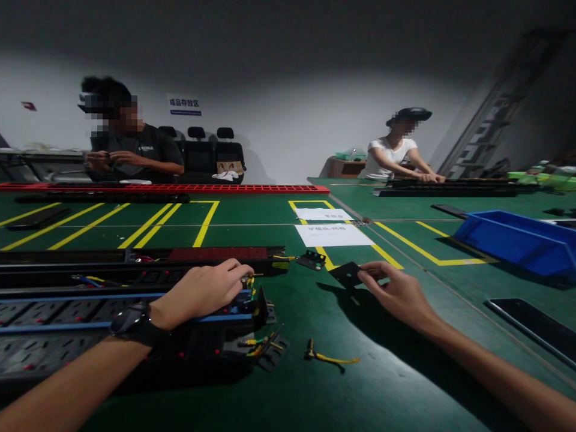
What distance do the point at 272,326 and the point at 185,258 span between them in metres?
0.24

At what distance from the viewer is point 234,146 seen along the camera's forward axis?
99.12 inches

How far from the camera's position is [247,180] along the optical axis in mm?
2849

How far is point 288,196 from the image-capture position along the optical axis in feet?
3.07

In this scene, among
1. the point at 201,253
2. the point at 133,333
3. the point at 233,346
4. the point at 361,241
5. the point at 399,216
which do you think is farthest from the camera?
the point at 399,216

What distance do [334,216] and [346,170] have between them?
2384mm

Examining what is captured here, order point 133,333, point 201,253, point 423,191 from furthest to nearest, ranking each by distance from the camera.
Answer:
point 423,191 > point 201,253 > point 133,333

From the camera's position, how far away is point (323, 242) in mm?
576

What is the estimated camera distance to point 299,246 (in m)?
0.54

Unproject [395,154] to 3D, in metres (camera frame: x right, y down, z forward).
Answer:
(0.862, -0.664, 1.631)

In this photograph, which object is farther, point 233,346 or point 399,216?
point 399,216

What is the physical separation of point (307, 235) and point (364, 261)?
0.601ft

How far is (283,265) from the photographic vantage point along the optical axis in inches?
16.30

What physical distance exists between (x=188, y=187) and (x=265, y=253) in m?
0.74

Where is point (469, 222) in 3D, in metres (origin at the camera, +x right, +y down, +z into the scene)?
(0.548, 0.026, 0.639)

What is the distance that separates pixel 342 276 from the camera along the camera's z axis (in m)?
0.40

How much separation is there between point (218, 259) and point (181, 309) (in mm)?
161

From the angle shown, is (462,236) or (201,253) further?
(462,236)

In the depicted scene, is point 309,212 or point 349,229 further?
point 309,212

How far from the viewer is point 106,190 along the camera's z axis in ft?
2.61

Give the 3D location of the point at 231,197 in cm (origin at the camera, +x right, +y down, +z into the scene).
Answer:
(-27.4, -11.8, 87.6)

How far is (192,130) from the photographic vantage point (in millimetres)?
2417

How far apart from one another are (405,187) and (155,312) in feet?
4.23
